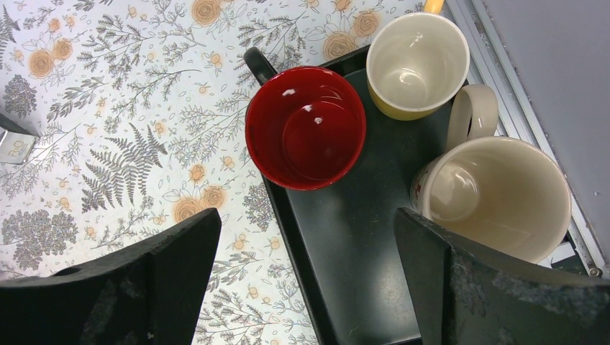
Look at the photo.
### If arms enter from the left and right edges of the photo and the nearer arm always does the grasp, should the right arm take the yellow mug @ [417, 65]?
yes

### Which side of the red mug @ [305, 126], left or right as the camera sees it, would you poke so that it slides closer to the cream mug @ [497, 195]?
left

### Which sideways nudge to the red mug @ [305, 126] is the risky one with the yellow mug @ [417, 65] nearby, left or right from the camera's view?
right

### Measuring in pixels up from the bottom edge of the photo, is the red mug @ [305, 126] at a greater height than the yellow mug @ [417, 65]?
no

